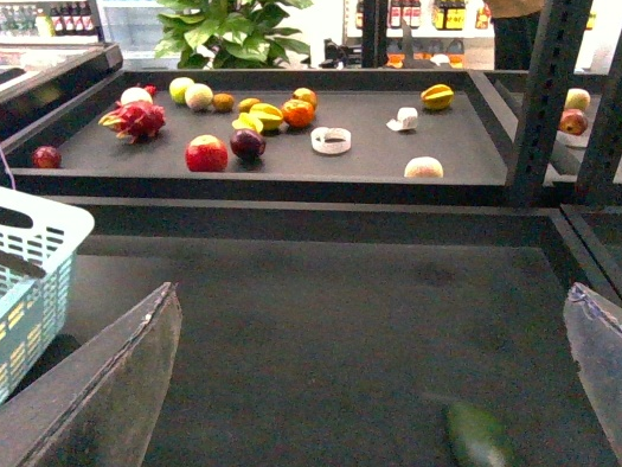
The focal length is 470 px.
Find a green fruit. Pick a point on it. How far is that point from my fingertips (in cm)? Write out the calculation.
Where the fingertips would meet: pixel (359, 294), depth: about 10.0 cm
Green fruit: pixel (479, 440), depth: about 48.1 cm
Ahead = object depth - fingertip depth = 48.1 - 10.0 = 38.1 cm
Right of the fingertips: about 15.3 cm
Down from the fingertips: about 23.6 cm
Total distance = sqrt(ahead^2 + right^2 + down^2) = sqrt(38.1^2 + 15.3^2 + 23.6^2) = 47.4 cm
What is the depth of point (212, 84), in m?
1.566
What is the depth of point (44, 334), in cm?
58.0
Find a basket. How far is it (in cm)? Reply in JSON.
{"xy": [10, 315], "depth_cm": 49.3}
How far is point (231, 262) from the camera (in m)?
0.793
